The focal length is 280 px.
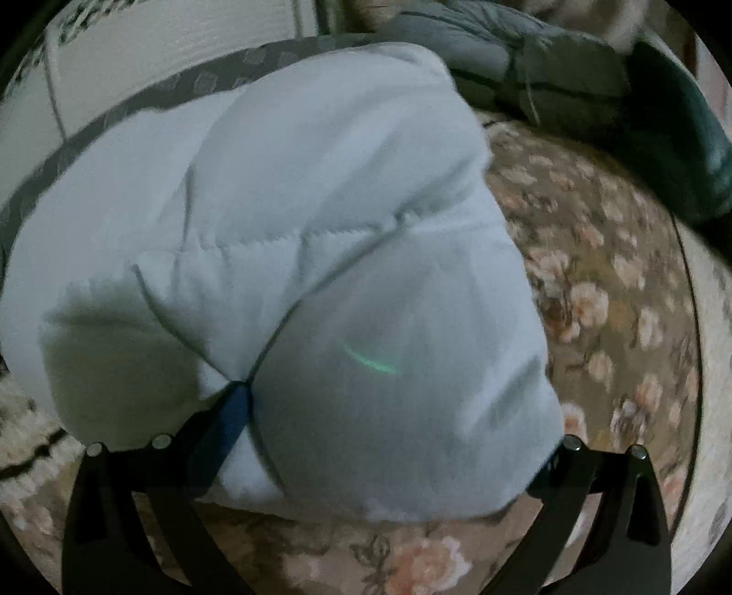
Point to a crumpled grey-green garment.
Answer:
[549, 69]

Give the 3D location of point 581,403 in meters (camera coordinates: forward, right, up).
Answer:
(0.126, 0.130, -0.062)

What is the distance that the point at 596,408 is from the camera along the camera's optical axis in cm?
12.2

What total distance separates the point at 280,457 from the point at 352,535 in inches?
2.44

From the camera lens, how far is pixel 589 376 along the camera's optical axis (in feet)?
0.44

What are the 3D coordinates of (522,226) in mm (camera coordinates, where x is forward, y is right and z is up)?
(229, 145, 69)

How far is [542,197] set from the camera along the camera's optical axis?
262 mm

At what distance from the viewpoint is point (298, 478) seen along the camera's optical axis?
0.09 metres

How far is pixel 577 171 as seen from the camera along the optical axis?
31.4cm

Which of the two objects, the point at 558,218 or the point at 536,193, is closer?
the point at 558,218

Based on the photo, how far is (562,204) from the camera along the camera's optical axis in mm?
253

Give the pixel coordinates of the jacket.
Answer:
[366, 321]

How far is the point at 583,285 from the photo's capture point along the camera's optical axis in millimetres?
180

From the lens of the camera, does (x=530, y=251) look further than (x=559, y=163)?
No

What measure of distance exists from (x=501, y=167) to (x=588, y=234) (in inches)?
6.02

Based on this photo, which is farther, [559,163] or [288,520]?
[559,163]

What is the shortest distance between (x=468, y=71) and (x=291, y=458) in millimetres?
805

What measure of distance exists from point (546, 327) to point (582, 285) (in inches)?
2.52

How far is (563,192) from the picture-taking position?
0.27 m
